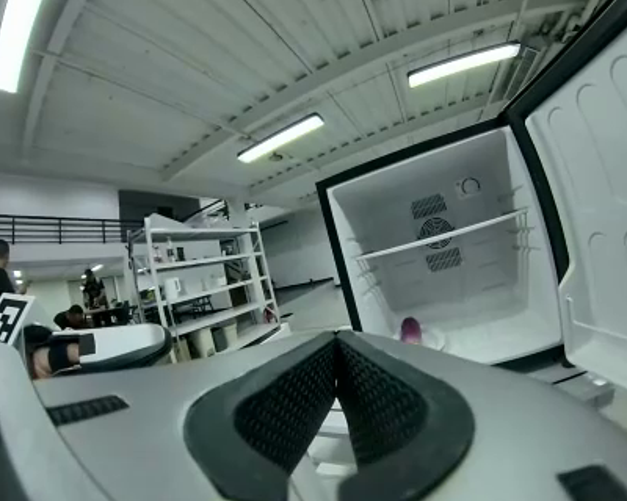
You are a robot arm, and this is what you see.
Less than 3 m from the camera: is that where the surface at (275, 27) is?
Yes.
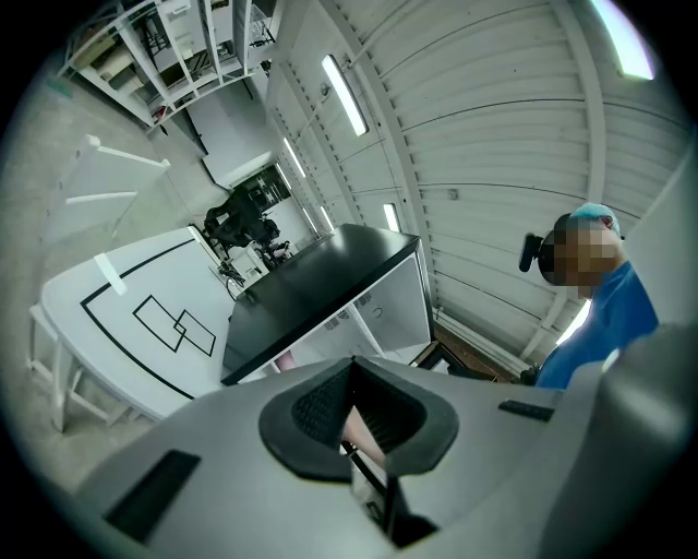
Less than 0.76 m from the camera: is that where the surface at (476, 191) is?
No.
